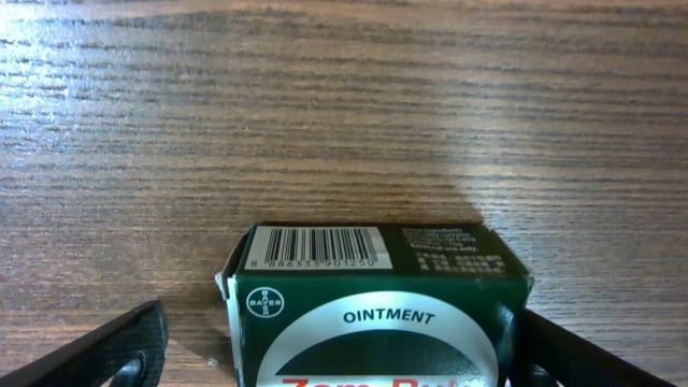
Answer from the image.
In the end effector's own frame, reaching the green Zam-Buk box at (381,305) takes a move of 0.9 centimeters right, 2.0 centimeters up and 1.6 centimeters back.
